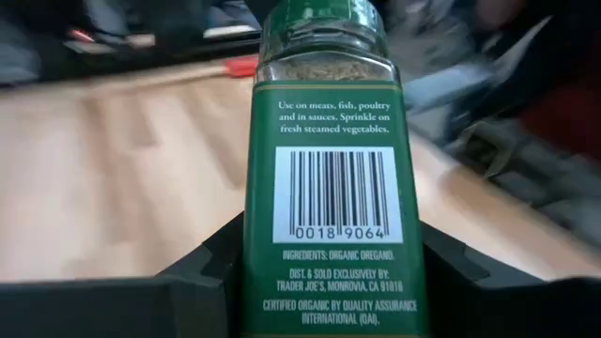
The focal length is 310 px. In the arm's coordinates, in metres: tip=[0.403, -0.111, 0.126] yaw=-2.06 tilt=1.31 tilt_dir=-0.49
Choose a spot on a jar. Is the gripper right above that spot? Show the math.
Jar: pixel (323, 188)
Going straight down, the gripper lands at: (330, 224)
Gap right in the picture: about -0.006 m
Gap up in the picture: about -0.021 m, after correcting for the viewing angle (in raw pixels, the point is above the landing spot)
Picture right, in the arm's axes = (cos(yaw), sin(yaw)) = (cos(-2.06), sin(-2.06)) = (-0.470, -0.883)
Picture up, in the arm's axes = (-sin(yaw), cos(yaw)) = (0.883, -0.470)
Move = gap right * picture right + gap up * picture up = -0.006 * (-0.470, -0.883) + (-0.021) * (0.883, -0.470) = (-0.016, 0.015) m
Goal = tip + move = (0.403, -0.111) + (-0.016, 0.015) = (0.387, -0.096) m
Length of the move = sqrt((-0.016)^2 + 0.015^2) = 0.022 m
Lined up (within 0.02 m)? 0.022 >= 0.02, so no
